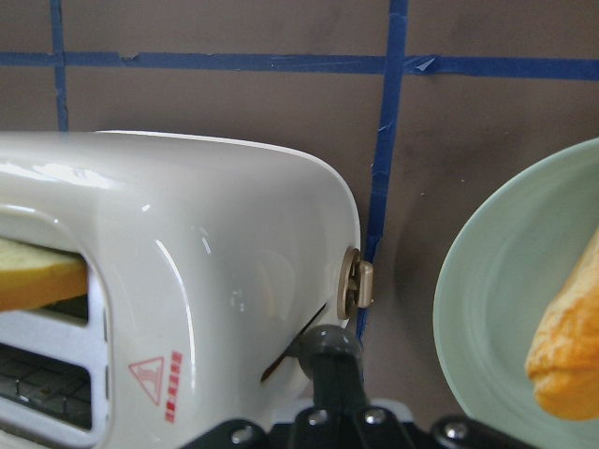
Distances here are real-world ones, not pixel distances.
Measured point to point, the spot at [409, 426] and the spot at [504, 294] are 0.16 m apart.
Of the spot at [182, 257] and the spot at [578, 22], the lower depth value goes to the spot at [182, 257].
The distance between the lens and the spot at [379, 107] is 0.25 m.
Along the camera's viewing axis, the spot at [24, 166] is 0.15 m out.
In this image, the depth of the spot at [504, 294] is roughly 0.25 m.
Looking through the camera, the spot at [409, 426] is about 0.11 m away.
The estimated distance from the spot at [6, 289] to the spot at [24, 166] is 0.04 m.
